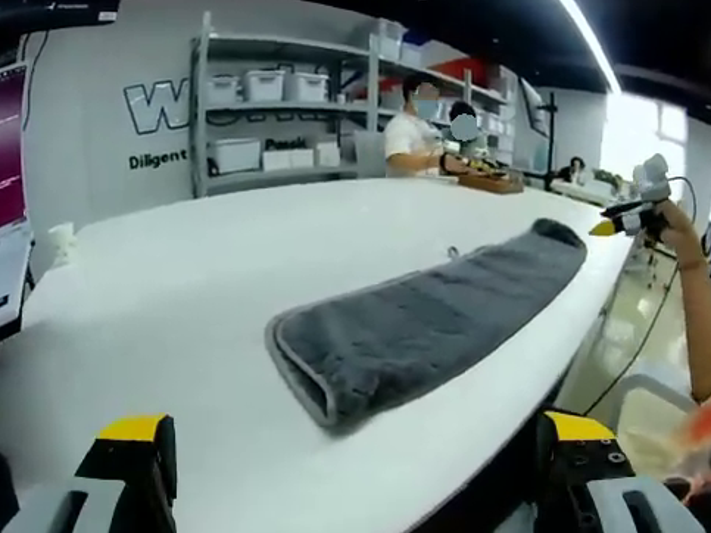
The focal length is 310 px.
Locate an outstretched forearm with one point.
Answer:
(694,305)

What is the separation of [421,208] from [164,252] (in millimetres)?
690

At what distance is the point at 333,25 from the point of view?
8.651 ft

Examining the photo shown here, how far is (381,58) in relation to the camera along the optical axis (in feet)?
8.103

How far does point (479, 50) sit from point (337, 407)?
5.484 meters

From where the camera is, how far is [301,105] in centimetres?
218.3

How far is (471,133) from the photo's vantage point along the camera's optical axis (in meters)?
2.007

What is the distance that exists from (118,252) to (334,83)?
3.075 metres

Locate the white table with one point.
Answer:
(171, 314)

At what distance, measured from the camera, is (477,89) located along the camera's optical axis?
340.7 cm

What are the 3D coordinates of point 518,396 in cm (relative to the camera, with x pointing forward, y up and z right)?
(22.7, -11.1, 14.3)

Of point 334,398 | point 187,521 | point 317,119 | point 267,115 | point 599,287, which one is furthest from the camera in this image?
point 317,119

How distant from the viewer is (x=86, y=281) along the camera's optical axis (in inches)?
16.01

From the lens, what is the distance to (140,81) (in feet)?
5.933

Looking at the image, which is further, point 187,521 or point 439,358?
point 439,358

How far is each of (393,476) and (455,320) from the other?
0.202 meters

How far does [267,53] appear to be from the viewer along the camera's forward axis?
2260 millimetres

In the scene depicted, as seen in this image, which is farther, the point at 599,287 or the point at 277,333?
the point at 599,287

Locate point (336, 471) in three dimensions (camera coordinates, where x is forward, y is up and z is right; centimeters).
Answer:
(17.0, -13.2, -1.2)
